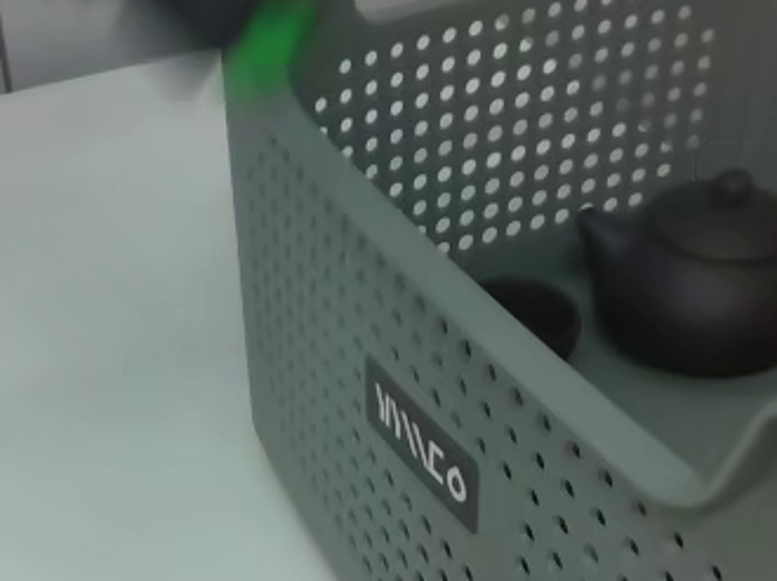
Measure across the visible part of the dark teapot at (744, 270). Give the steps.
Physical size ≈ 7.1 cm
Edges: (719, 177), (771, 365)
Size in the image = sqrt((771 - 719)^2 + (365 - 177)^2) = 195 px
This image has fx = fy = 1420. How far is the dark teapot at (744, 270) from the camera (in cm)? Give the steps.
Distance = focal length * physical size / size in the image = 1420 * 7.1 / 195 = 51.7 cm
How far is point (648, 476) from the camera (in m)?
0.259
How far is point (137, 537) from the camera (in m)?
0.488
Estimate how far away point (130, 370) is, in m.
0.561
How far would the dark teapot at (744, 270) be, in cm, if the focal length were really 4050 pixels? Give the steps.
Distance = focal length * physical size / size in the image = 4050 * 7.1 / 195 = 147.5 cm
